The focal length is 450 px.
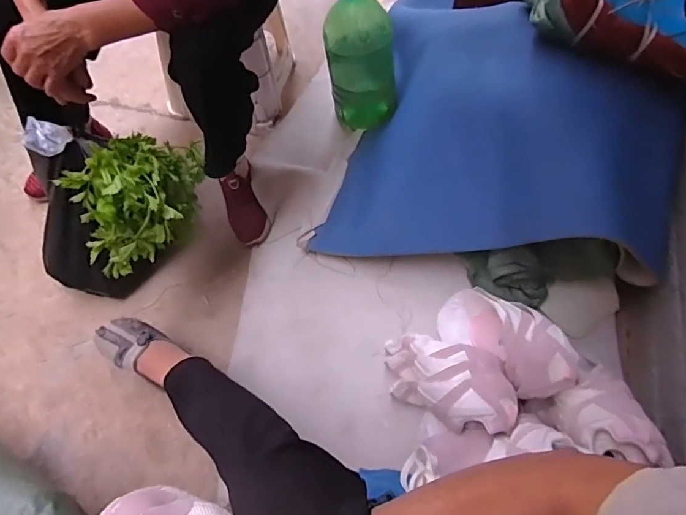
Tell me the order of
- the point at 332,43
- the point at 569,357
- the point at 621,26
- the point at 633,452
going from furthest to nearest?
the point at 332,43 > the point at 621,26 > the point at 569,357 > the point at 633,452

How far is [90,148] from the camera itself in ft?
2.466

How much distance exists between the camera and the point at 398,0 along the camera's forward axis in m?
1.475

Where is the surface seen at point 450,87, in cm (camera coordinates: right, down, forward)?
(22.4, -35.4, 93.9)

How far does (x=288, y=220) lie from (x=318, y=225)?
77 millimetres

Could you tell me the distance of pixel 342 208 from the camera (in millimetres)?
996

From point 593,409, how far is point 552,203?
376 millimetres

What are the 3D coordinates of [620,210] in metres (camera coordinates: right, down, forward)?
(0.520, -0.088, 0.836)

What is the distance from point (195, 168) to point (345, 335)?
1.383 ft

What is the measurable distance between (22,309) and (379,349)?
2.391 ft

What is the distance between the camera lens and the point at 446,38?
37.57 inches

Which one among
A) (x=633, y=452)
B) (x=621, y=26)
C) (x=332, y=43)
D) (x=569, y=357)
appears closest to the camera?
(x=633, y=452)

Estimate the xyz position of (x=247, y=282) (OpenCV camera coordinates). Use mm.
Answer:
(-201, 52, 960)

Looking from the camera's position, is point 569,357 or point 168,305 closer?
point 569,357

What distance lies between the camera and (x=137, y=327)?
2.660 feet

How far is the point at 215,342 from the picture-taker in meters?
0.926

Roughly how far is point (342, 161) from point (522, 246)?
460 mm

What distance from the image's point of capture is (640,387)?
0.855 meters

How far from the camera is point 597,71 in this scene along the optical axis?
2.779 ft

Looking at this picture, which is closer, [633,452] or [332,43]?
[633,452]

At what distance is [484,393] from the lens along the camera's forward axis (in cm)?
69.3

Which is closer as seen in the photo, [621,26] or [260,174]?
[621,26]

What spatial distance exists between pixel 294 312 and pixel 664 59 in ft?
2.757
